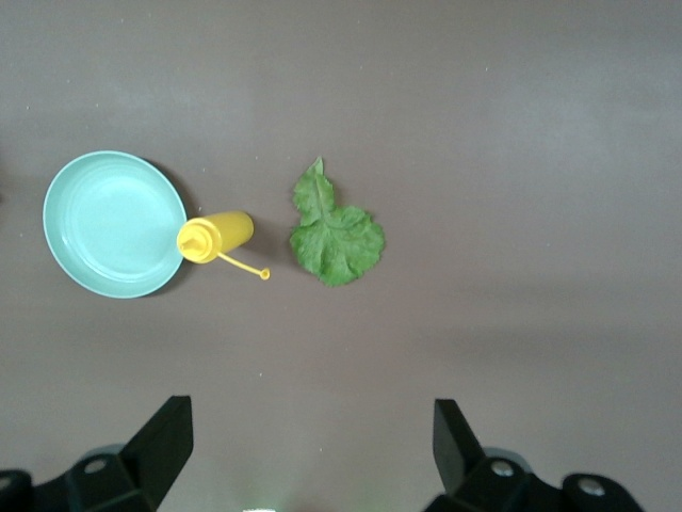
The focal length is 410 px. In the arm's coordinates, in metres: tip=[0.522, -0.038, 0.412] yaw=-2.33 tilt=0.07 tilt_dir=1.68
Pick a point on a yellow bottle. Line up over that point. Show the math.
Yellow bottle: at (207, 237)
Going straight down, the gripper lands at: (345, 251)
Offset right in the picture ≈ -0.138 m
Offset up in the picture ≈ 0.039 m
Picture right, in the arm's axes = (cos(yaw), sin(yaw)) = (cos(-2.33), sin(-2.33)) = (-0.688, -0.725)
Picture up, in the arm's axes = (-sin(yaw), cos(yaw)) = (0.725, -0.688)
Move = offset right × picture right + offset up × picture up = -0.138 × (-0.688, -0.725) + 0.039 × (0.725, -0.688) = (0.123, 0.073) m
Goal = tip + move = (0.522, -0.038) + (0.123, 0.073) = (0.645, 0.035) m
Distance to move = √(0.123² + 0.073²) = 0.143 m
Lined up before moving (within 0.02 m)? 0.143 ≥ 0.02, so no
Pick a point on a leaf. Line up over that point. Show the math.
Leaf: at (337, 242)
Going straight down, the gripper lands at: (345, 251)
Offset right in the picture ≈ -0.012 m
Offset up in the picture ≈ 0.014 m
Picture right, in the arm's axes = (cos(yaw), sin(yaw)) = (cos(-2.33), sin(-2.33)) = (-0.688, -0.725)
Picture up, in the arm's axes = (-sin(yaw), cos(yaw)) = (0.725, -0.688)
Move = offset right × picture right + offset up × picture up = -0.012 × (-0.688, -0.725) + 0.014 × (0.725, -0.688) = (0.018, -0.001) m
Goal = tip + move = (0.522, -0.038) + (0.018, -0.001) = (0.540, -0.039) m
Distance to move = √(0.018² + (-0.001)²) = 0.018 m
Lined up before moving (within 0.02 m)? 0.018 < 0.02, so yes
